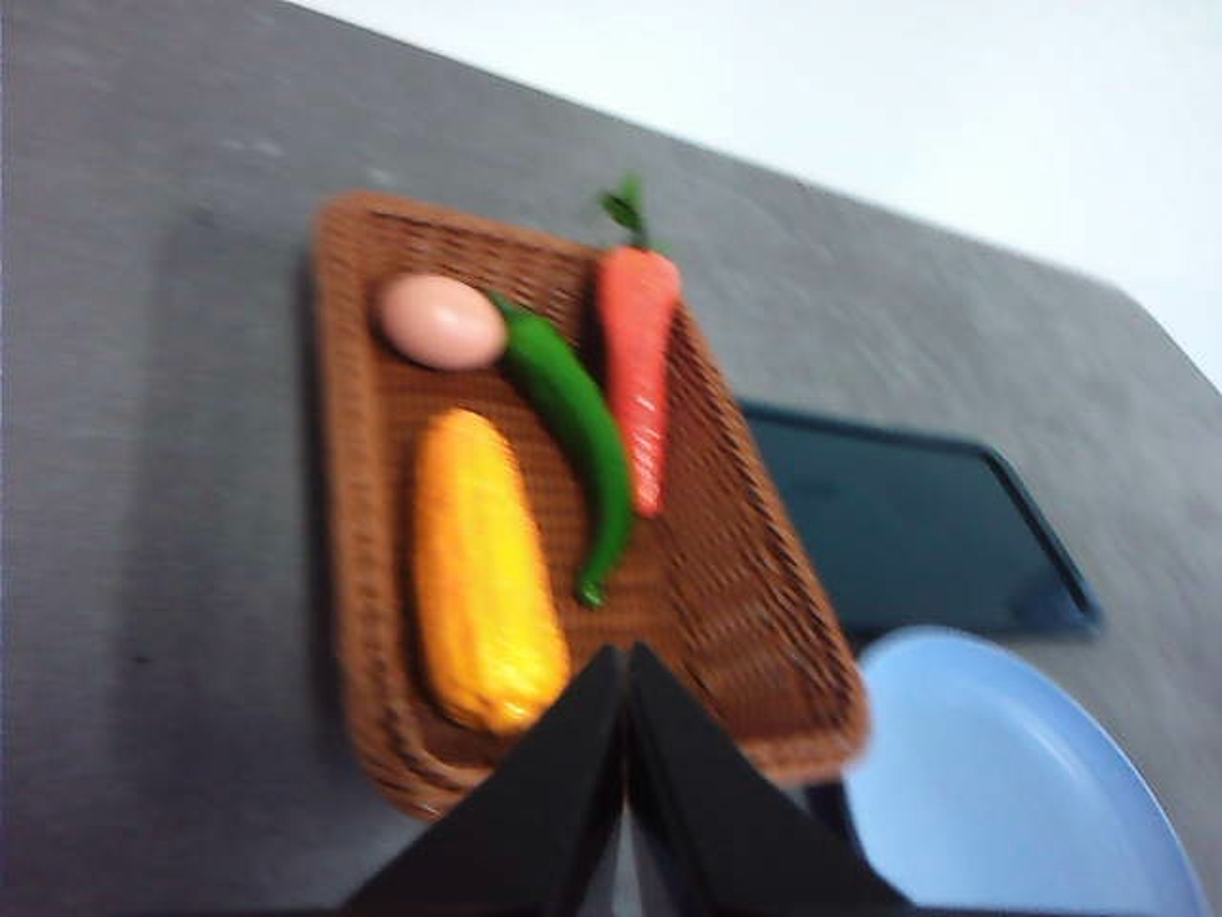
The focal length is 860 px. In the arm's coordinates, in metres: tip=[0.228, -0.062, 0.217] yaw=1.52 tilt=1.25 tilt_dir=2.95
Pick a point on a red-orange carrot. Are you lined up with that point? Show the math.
Red-orange carrot: pixel (638, 363)
Spot straight below the gripper: below the image
Gap right in the image ≈ 0.062 m
Gap up in the image ≈ 0.286 m
Image right, in the arm's axes = (cos(yaw), sin(yaw)) = (cos(1.52), sin(1.52)) = (0.051, 0.999)
Image up, in the arm's axes = (-sin(yaw), cos(yaw)) = (-0.999, 0.051)
Move = gap right × image right + gap up × image up = 0.062 × (0.051, 0.999) + 0.286 × (-0.999, 0.051) = (-0.283, 0.077) m
Goal = tip + move = (0.228, -0.062) + (-0.283, 0.077) = (-0.055, 0.015) m
Length of the move = √((-0.283)² + 0.077²) = 0.293 m
Lined up (within 0.02 m)? 0.293 ≥ 0.02, so no
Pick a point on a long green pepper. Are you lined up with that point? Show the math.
Long green pepper: pixel (573, 432)
Spot straight below the gripper: below the image
Gap right in the image ≈ 0.039 m
Gap up in the image ≈ 0.251 m
Image right, in the arm's axes = (cos(yaw), sin(yaw)) = (cos(1.52), sin(1.52)) = (0.051, 0.999)
Image up, in the arm's axes = (-sin(yaw), cos(yaw)) = (-0.999, 0.051)
Move = gap right × image right + gap up × image up = 0.039 × (0.051, 0.999) + 0.251 × (-0.999, 0.051) = (-0.249, 0.052) m
Goal = tip + move = (0.228, -0.062) + (-0.249, 0.052) = (-0.021, -0.010) m
Length of the move = √((-0.249)² + 0.052²) = 0.254 m
Lined up (within 0.02 m)? 0.254 ≥ 0.02, so no
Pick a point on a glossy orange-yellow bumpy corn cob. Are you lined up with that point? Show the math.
Glossy orange-yellow bumpy corn cob: pixel (485, 574)
Spot straight below the gripper: below the image
Gap right in the image ≈ 0.004 m
Gap up in the image ≈ 0.132 m
Image right, in the arm's axes = (cos(yaw), sin(yaw)) = (cos(1.52), sin(1.52)) = (0.051, 0.999)
Image up, in the arm's axes = (-sin(yaw), cos(yaw)) = (-0.999, 0.051)
Move = gap right × image right + gap up × image up = 0.004 × (0.051, 0.999) + 0.132 × (-0.999, 0.051) = (-0.132, 0.011) m
Goal = tip + move = (0.228, -0.062) + (-0.132, 0.011) = (0.096, -0.051) m
Length of the move = √((-0.132)² + 0.011²) = 0.132 m
Lined up (within 0.02 m)? 0.132 ≥ 0.02, so no
